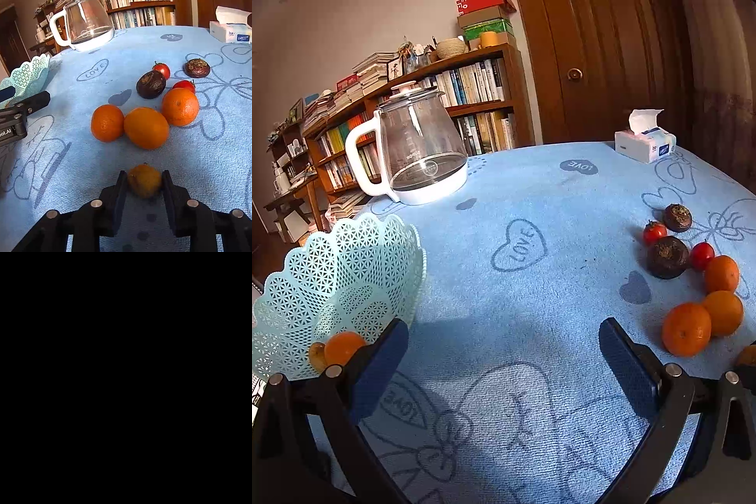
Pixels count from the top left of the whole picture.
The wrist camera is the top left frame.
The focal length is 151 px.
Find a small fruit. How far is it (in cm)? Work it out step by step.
Pixel: (144, 180)
Edges: (144, 163), (144, 198)
Span in the image = 198 − 163 = 35 px
Actual span ≈ 2.7 cm
Distance = focal length × actual span ÷ span in the image = 151 × 2.7 ÷ 35 = 11.6 cm
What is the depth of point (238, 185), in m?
0.11
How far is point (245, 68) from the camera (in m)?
0.21
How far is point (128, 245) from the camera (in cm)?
9.2
